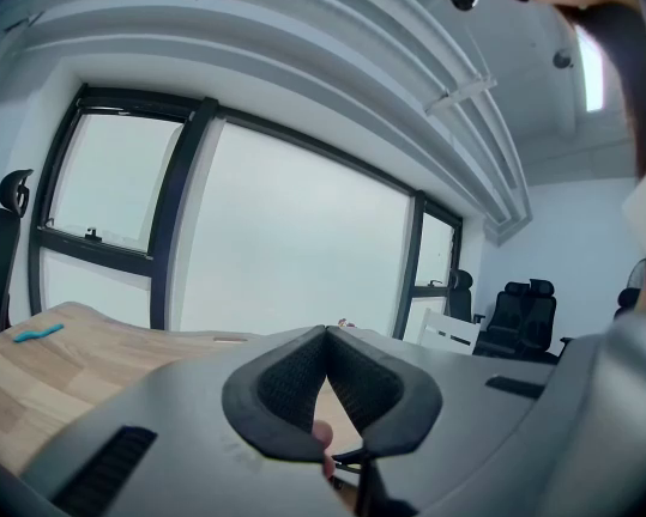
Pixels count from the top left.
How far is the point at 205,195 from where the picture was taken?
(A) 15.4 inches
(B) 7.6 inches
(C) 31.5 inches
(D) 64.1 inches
(C)
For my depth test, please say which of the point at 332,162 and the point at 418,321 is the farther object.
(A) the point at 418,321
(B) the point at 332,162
(A)
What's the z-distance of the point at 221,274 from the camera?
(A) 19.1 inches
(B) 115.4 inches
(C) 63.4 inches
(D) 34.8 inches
(D)
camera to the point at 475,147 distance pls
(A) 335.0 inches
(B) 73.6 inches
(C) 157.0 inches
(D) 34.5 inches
(D)
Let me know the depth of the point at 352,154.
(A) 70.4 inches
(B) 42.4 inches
(B)
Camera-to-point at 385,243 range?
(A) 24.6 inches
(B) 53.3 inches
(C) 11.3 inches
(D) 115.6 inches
(B)
